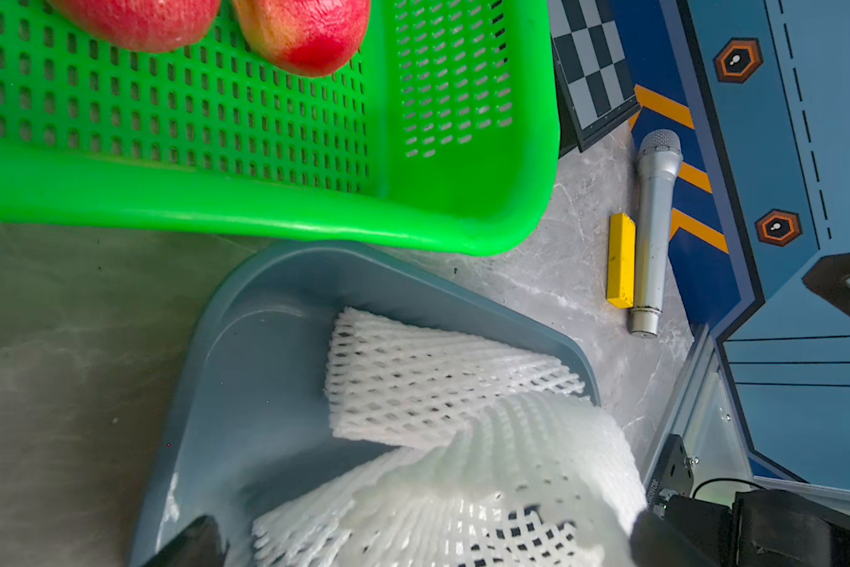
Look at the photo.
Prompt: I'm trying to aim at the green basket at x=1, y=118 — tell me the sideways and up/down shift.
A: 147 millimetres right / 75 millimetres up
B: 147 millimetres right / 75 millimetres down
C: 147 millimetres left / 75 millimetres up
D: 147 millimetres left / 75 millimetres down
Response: C: 147 millimetres left / 75 millimetres up

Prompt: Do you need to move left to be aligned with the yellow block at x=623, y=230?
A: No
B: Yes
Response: A: No

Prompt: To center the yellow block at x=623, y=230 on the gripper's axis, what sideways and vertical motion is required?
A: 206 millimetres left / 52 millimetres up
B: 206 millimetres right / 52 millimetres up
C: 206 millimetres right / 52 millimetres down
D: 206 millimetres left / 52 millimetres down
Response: C: 206 millimetres right / 52 millimetres down

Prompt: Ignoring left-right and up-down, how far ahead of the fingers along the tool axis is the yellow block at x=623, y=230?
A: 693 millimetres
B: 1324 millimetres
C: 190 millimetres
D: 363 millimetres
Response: D: 363 millimetres

